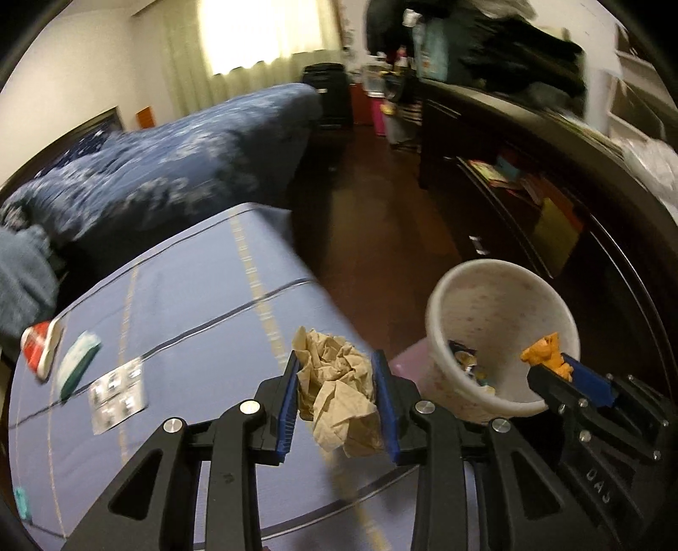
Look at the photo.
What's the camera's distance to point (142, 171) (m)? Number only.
0.420

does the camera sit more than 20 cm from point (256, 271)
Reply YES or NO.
YES

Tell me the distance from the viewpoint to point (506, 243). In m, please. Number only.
0.541

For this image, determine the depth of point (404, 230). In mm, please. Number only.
1083

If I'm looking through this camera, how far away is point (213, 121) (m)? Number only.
0.527

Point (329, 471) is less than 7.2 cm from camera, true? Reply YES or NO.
NO

